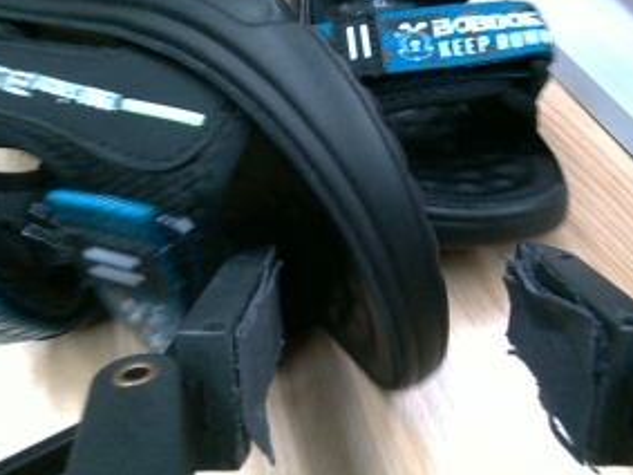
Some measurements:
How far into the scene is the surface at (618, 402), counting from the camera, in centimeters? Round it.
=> 7 cm
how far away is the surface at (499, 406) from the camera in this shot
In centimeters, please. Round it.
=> 13 cm
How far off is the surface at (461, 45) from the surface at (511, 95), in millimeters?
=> 22 mm
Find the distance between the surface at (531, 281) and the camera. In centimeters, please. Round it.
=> 9 cm
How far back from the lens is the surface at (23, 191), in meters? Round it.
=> 0.11 m
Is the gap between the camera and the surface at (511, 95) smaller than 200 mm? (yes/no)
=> yes
